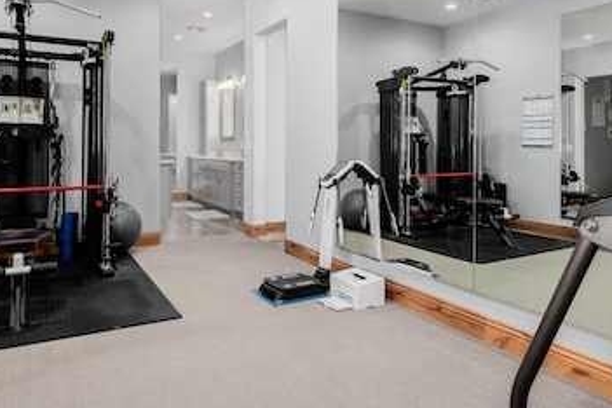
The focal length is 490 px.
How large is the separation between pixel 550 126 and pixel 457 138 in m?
0.73

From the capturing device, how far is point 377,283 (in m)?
3.55

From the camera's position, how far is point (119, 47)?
536 cm

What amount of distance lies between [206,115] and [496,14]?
7369 mm

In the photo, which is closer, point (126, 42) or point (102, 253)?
point (102, 253)

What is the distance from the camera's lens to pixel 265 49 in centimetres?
603

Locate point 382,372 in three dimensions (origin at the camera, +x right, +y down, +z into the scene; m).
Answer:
(0.39, 0.83, 2.54)

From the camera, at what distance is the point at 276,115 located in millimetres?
6218

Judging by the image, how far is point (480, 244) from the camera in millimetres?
3143

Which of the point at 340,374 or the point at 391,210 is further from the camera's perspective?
the point at 391,210

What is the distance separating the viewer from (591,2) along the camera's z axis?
250 centimetres

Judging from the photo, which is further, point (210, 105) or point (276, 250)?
point (210, 105)

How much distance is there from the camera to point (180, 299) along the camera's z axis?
12.2ft

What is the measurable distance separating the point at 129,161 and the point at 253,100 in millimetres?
1661

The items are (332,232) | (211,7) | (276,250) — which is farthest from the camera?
(211,7)

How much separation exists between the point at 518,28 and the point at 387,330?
80.1 inches

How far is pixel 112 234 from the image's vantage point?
4791 mm

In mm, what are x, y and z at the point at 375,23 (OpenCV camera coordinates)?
(596, -1537, 3977)

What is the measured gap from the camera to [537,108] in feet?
9.60

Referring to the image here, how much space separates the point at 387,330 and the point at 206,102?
7.50 meters

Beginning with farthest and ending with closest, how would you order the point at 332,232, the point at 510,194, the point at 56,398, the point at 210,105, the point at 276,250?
1. the point at 210,105
2. the point at 276,250
3. the point at 332,232
4. the point at 510,194
5. the point at 56,398

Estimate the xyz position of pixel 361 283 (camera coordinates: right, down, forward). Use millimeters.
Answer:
(399, 541, 3479)

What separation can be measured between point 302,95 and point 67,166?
261cm
